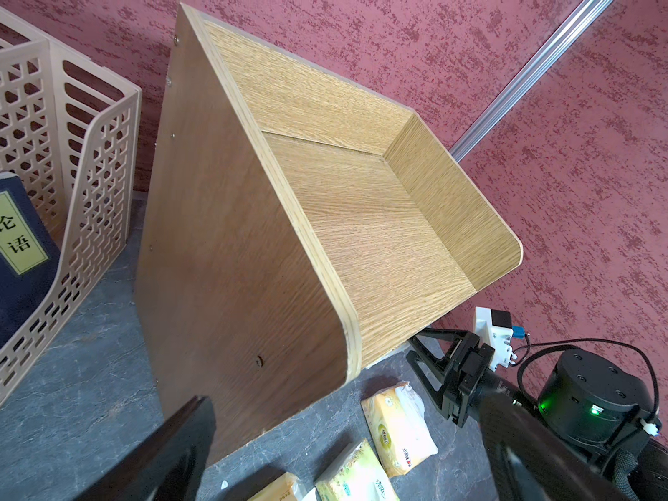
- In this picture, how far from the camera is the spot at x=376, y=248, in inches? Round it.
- 12 inches
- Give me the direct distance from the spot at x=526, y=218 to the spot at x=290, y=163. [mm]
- 649 millimetres
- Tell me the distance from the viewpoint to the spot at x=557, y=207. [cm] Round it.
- 63 centimetres
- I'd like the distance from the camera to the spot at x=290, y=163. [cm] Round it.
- 31 centimetres
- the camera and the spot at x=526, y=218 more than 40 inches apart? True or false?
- False
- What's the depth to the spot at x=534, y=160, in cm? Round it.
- 67 centimetres
